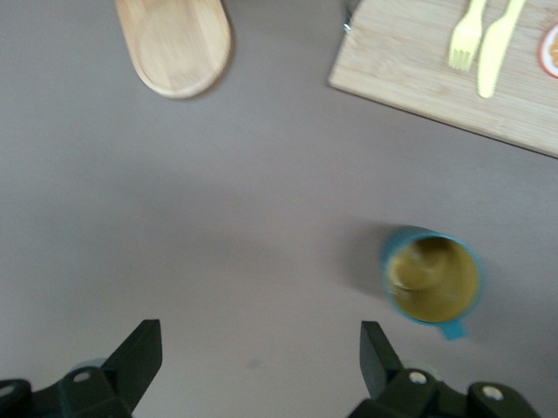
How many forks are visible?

One fork.

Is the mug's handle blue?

Yes, the mug's handle is blue.

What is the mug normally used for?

Holding drinks.

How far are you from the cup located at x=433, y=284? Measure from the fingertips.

Approx. 27.0 centimetres.

